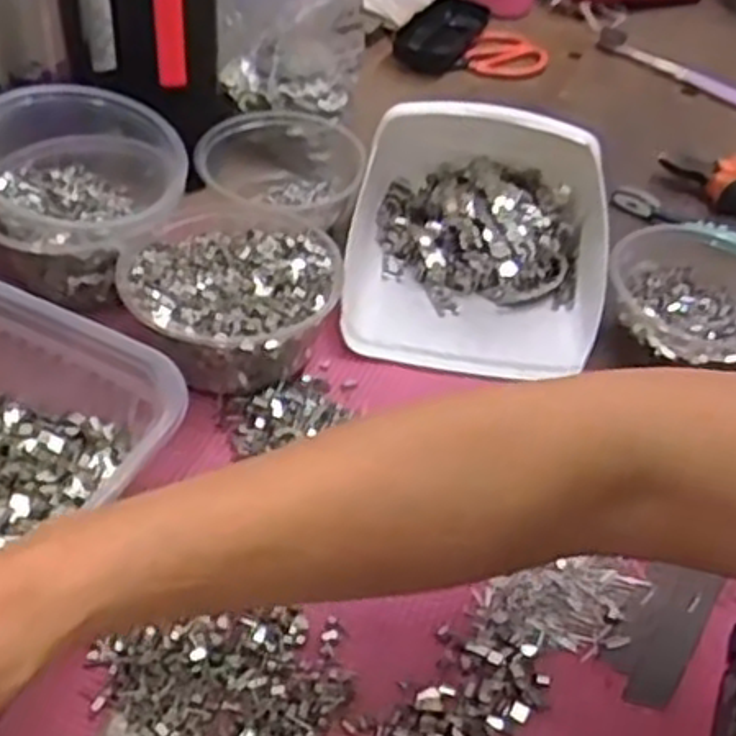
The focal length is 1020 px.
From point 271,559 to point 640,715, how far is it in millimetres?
197

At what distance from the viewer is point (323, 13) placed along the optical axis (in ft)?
2.320

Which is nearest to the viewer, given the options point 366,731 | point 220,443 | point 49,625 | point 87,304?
point 49,625

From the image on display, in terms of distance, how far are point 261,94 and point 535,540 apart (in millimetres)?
423

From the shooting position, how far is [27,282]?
561 mm

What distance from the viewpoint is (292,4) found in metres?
0.704

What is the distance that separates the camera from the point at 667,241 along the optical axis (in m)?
0.621

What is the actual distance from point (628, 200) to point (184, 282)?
0.342m

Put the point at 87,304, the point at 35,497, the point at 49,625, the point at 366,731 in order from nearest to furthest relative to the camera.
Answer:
1. the point at 49,625
2. the point at 366,731
3. the point at 35,497
4. the point at 87,304

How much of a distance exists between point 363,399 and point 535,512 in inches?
7.97

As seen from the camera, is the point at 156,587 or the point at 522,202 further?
the point at 522,202

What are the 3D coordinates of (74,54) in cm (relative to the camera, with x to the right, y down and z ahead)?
(-18.4, -19.7, 63.6)

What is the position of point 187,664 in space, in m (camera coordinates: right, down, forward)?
(-0.075, 0.123, 0.429)

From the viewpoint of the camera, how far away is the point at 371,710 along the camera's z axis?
0.427 m

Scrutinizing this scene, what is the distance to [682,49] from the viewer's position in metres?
0.895

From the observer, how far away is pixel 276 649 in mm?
439

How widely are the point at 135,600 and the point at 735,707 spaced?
26.1 cm

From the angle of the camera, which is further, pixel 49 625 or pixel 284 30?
pixel 284 30

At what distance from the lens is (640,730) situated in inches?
17.00

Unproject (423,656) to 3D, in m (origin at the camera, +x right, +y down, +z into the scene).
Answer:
(0.025, 0.127, 0.451)

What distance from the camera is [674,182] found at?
29.15 inches

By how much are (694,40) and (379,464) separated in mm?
724

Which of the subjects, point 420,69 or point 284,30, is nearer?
point 284,30
